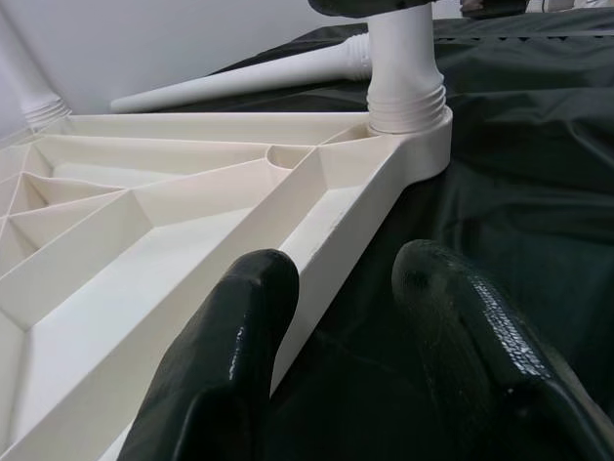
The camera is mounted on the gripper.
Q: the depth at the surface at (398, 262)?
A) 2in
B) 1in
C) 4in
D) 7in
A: C) 4in
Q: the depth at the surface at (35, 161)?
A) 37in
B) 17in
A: B) 17in
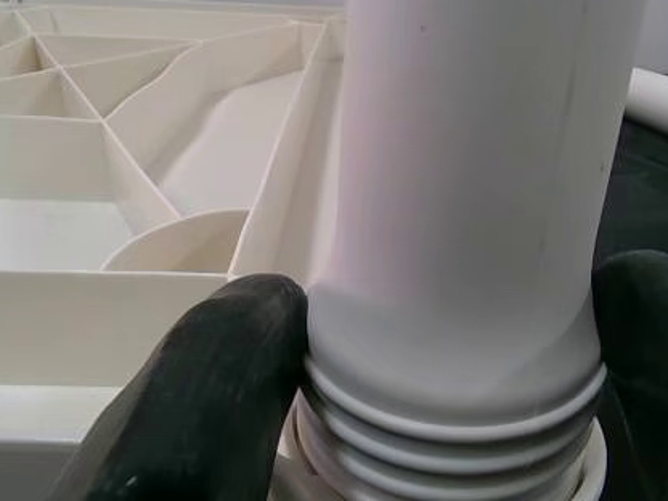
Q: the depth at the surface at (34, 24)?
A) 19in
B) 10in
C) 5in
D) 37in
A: A) 19in
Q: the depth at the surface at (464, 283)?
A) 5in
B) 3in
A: B) 3in
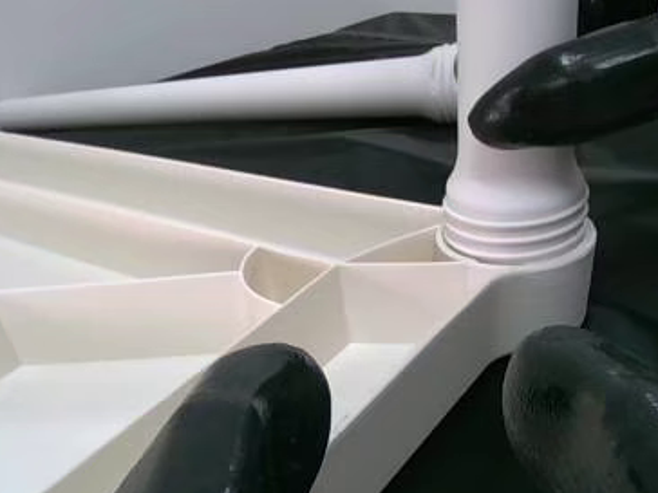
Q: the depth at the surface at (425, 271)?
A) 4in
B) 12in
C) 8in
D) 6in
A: C) 8in
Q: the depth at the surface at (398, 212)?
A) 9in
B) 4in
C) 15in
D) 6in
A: A) 9in
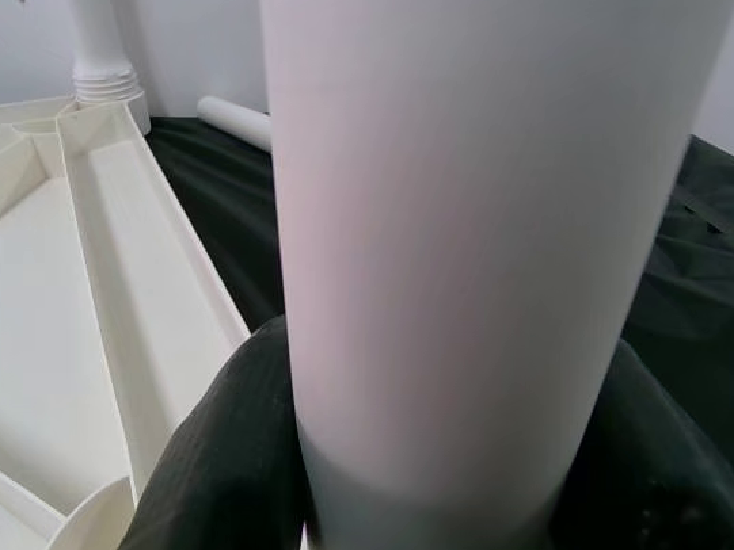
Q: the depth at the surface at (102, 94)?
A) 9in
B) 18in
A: B) 18in
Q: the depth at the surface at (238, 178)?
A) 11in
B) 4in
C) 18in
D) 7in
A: C) 18in
